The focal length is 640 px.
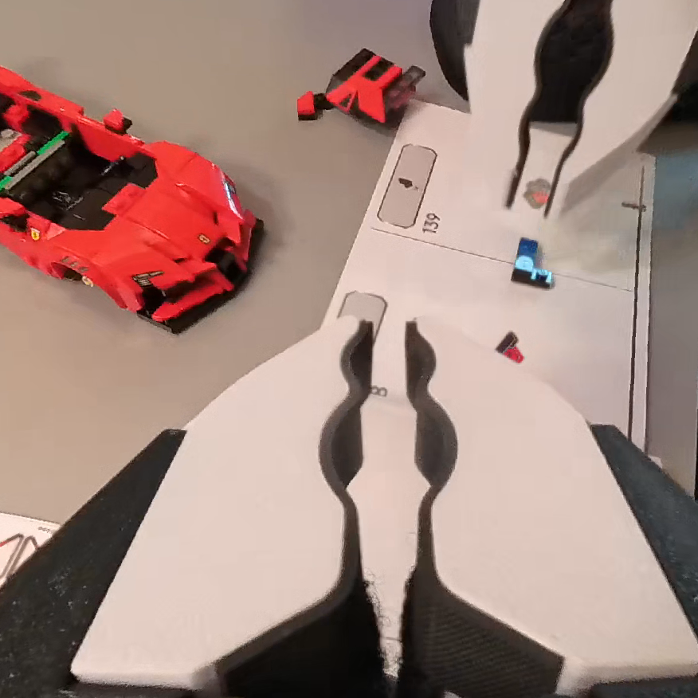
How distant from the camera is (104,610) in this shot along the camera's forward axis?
7.1cm

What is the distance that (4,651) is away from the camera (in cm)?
6.8

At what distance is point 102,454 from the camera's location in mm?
222

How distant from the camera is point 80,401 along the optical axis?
0.23m

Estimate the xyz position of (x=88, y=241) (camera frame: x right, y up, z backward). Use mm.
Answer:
(-92, 37, -238)

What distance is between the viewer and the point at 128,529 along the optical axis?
8.1cm

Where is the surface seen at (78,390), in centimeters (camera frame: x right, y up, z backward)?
(-9.5, -1.6, -23.5)

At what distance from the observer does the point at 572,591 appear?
69mm

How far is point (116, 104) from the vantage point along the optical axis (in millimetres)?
321

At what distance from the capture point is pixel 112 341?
9.74 inches

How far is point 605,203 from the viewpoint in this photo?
0.29m

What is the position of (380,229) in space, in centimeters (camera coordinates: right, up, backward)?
(1.5, 5.1, -28.1)
